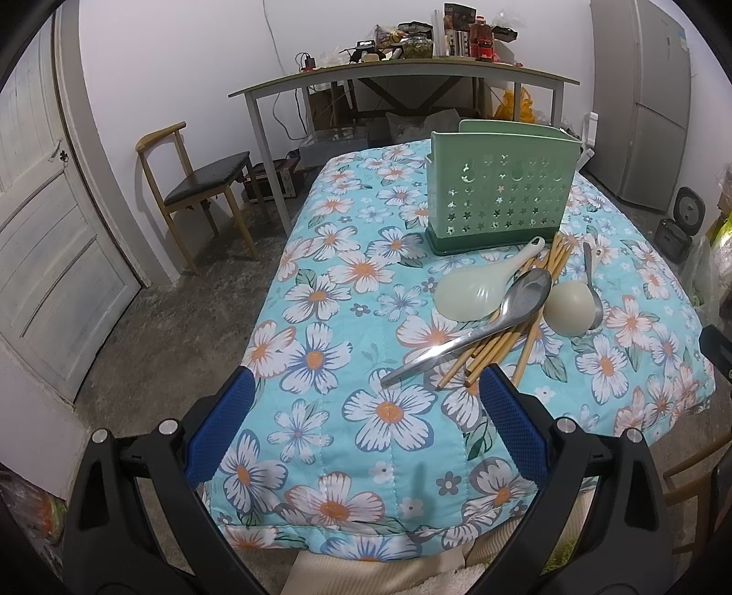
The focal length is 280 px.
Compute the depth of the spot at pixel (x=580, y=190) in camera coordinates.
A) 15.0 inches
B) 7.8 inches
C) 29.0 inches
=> A
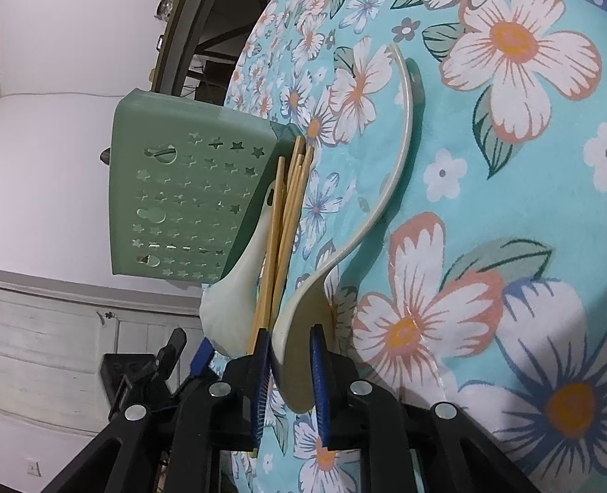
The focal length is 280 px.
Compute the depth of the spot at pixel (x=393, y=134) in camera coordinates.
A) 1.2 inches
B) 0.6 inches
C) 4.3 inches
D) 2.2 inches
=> C
